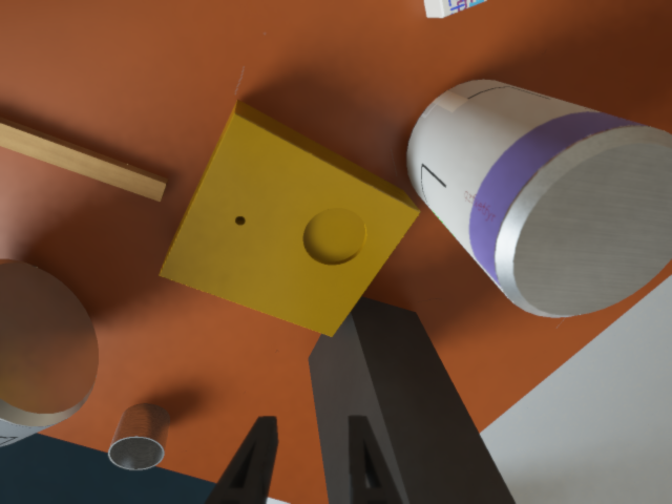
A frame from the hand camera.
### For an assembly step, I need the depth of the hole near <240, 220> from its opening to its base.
5 millimetres

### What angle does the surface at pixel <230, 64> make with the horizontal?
0 degrees

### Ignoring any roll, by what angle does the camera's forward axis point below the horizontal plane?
59 degrees

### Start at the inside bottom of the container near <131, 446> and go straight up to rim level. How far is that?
24 millimetres

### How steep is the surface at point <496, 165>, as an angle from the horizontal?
90 degrees

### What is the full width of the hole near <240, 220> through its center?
5 millimetres

